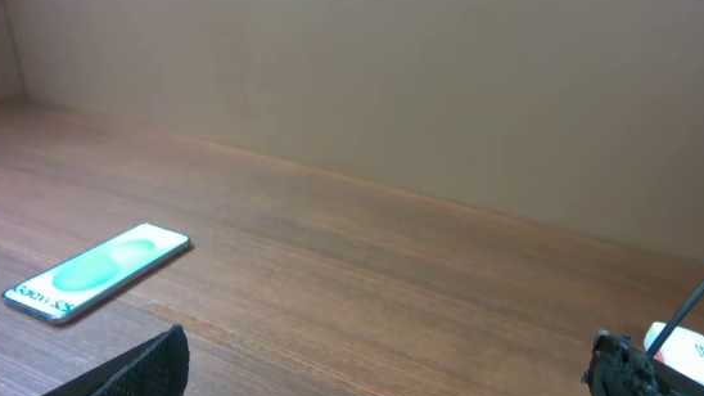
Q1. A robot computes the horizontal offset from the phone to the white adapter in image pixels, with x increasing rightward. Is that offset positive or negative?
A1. Positive.

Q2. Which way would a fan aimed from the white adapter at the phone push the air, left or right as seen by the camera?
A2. Left.

